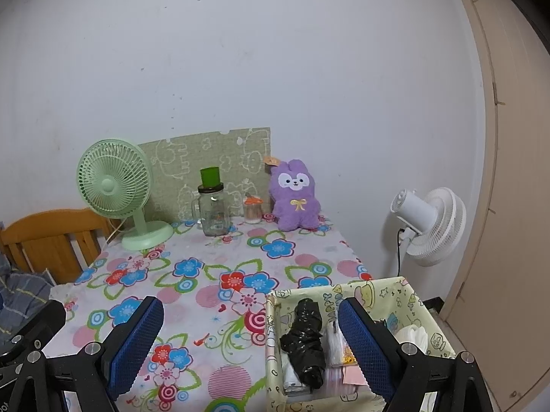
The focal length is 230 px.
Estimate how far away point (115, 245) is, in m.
0.65
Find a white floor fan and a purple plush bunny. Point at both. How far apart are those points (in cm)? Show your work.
White floor fan: at (428, 225), depth ≈ 59.9 cm
Purple plush bunny: at (295, 196), depth ≈ 62.8 cm
Offset across the image ≈ 46.3 cm
Depth offset = 62.8 - 59.9 = 2.9 cm
Total distance = √(offset across the image² + depth offset²) = √(46.3² + 2.9²) = 46.4 cm
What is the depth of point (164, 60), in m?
0.54
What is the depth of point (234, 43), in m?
0.53
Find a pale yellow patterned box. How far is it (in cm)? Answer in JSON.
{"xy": [328, 411], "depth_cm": 13.9}
